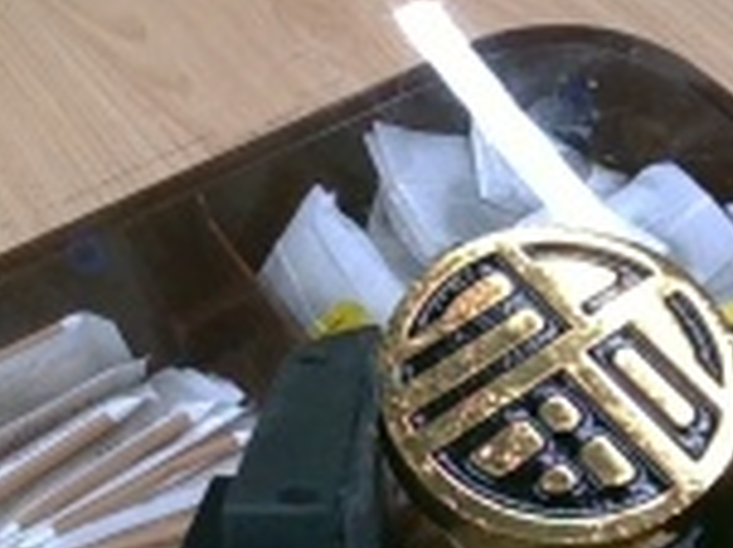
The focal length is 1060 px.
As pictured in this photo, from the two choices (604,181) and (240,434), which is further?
(604,181)

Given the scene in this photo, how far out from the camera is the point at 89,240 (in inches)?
10.05

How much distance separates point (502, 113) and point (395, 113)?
0.031 m

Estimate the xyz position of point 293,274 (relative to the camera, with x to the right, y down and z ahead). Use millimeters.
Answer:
(-17, 0, 266)

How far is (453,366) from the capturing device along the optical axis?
9.1 cm

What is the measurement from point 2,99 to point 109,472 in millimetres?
194

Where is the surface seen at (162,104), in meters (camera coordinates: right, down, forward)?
(-0.069, -0.059, 0.378)

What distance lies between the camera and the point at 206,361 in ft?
0.886

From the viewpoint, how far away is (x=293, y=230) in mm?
271

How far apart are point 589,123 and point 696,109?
0.031 metres

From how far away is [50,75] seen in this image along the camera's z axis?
0.392 metres

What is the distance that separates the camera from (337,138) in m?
0.277

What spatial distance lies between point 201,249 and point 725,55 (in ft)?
0.699

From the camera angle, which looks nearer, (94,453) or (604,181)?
(94,453)

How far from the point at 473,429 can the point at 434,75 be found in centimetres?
20.8

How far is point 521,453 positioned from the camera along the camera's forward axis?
8.6 centimetres

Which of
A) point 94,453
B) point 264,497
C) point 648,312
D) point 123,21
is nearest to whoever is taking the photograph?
point 264,497

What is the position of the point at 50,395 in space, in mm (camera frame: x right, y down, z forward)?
(-71, 28, 245)

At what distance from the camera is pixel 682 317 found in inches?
3.60

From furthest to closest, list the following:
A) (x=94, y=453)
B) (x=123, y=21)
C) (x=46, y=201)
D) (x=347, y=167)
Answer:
(x=123, y=21), (x=46, y=201), (x=347, y=167), (x=94, y=453)

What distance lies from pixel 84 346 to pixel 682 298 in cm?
18.0

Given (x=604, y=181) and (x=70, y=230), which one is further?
(x=604, y=181)

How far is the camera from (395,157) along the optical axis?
10.91 inches
